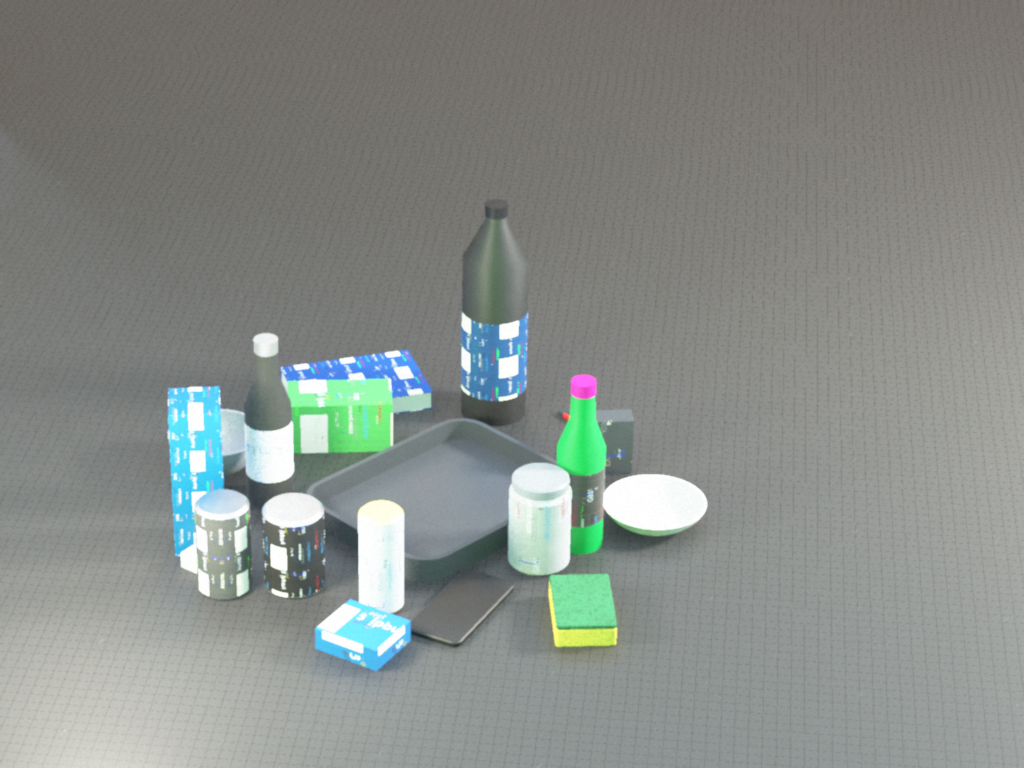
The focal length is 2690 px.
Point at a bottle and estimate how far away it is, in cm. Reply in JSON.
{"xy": [584, 467], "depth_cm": 329.2}
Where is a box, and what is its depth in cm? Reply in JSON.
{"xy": [363, 635], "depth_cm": 313.8}
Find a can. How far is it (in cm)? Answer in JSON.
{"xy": [223, 544], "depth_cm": 320.6}
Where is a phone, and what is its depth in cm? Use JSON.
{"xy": [461, 607], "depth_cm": 323.1}
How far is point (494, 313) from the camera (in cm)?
354.5
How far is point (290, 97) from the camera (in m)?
4.599
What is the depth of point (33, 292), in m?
3.949
